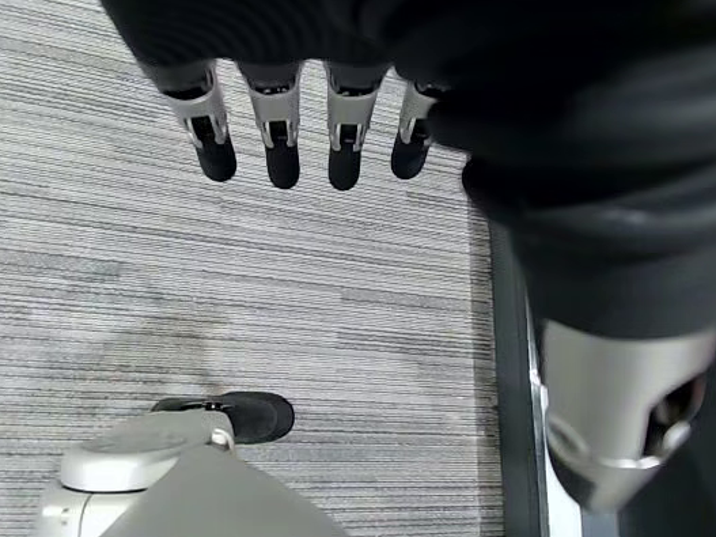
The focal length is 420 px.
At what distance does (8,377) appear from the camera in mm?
517

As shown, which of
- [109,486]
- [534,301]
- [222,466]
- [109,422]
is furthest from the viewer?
[109,422]

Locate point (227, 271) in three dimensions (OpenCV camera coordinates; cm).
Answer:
(-19.9, 0.5, 63.9)

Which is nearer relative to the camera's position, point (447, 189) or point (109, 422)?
point (109, 422)

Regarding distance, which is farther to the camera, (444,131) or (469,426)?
(469,426)

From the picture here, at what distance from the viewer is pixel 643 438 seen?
67 millimetres

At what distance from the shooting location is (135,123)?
63.8 centimetres

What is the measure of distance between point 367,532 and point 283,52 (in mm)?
693

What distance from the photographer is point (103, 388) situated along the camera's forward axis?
551 millimetres

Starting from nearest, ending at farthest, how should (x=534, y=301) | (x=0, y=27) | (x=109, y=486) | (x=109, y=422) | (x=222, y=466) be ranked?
1. (x=534, y=301)
2. (x=222, y=466)
3. (x=109, y=486)
4. (x=109, y=422)
5. (x=0, y=27)

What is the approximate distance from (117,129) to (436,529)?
0.78 meters

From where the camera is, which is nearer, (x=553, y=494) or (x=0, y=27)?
(x=553, y=494)

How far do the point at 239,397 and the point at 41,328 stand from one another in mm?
273

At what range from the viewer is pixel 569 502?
0.56m

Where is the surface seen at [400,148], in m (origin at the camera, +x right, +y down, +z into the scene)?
(0.017, -0.047, 0.171)

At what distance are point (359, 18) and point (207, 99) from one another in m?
0.09

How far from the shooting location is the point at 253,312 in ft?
2.09

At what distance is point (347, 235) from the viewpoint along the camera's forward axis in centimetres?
71.6

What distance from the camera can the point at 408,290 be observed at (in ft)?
2.40

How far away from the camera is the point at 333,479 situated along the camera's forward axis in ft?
2.05

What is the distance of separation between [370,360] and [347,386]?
56mm

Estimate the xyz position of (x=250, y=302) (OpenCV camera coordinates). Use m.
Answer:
(-0.164, 0.052, 0.640)

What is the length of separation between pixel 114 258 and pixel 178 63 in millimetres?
586
